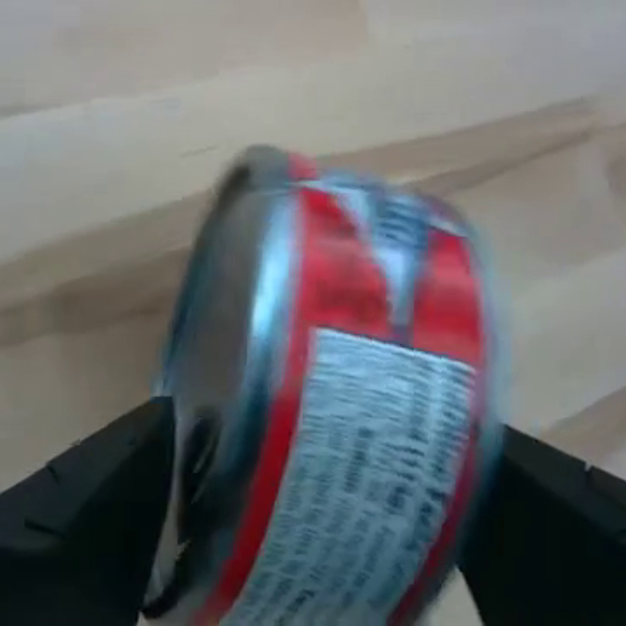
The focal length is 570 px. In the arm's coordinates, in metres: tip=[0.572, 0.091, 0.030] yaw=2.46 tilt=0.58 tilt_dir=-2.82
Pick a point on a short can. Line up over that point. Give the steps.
Short can: pixel (360, 400)
Spot straight below the gripper: (238, 411)
Offset right in the image ≈ -0.011 m (as if seen from straight overhead; perspective puts the point's pixel right of the landing spot)
Offset up in the image ≈ 0.004 m
Image right, in the arm's axes = (cos(yaw), sin(yaw)) = (cos(2.46), sin(2.46)) = (-0.777, 0.630)
Image up, in the arm's axes = (-sin(yaw), cos(yaw)) = (-0.630, -0.777)
Move = offset right × image right + offset up × image up = -0.011 × (-0.777, 0.630) + 0.004 × (-0.630, -0.777) = (0.006, -0.010) m
Target = tip + move = (0.572, 0.091) + (0.006, -0.010) = (0.578, 0.081) m
Distance to move = √(0.006² + (-0.010)²) = 0.012 m
Already lined up (within 0.02 m)? 0.012 < 0.02, so yes
